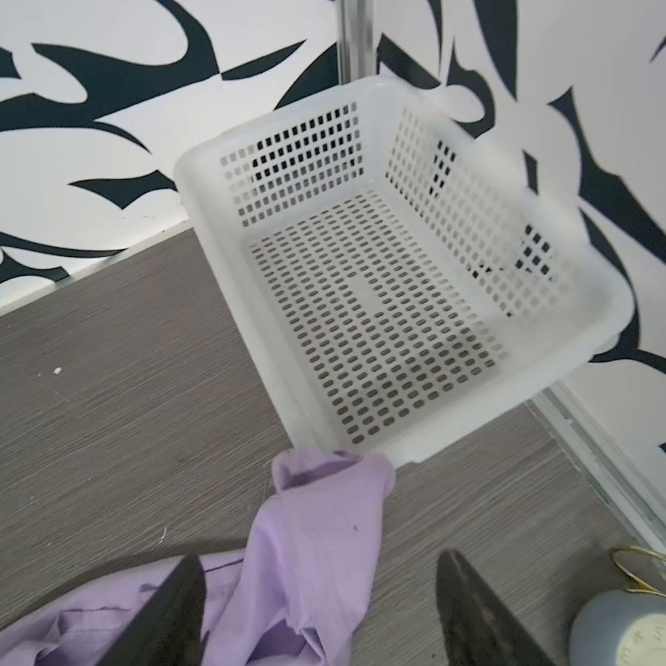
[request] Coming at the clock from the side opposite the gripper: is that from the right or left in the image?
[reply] right
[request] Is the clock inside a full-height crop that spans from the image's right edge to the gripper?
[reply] yes
